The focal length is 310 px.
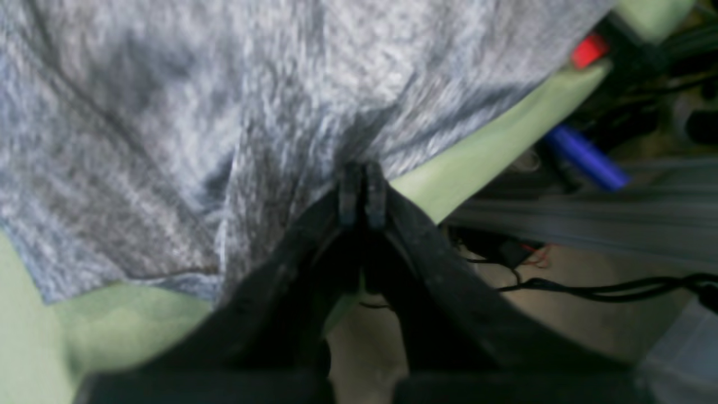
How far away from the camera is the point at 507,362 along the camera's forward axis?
47mm

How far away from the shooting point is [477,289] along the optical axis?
0.208 feet

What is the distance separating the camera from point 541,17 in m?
0.118

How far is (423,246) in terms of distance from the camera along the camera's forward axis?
7.6 cm
